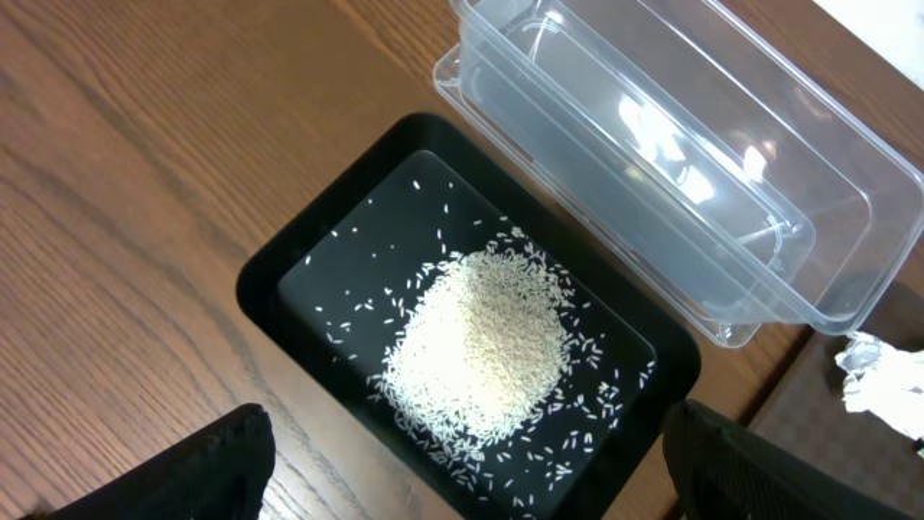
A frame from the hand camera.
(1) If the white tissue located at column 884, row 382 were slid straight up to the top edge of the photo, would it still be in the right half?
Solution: Yes
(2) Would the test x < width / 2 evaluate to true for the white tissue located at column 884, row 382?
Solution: No
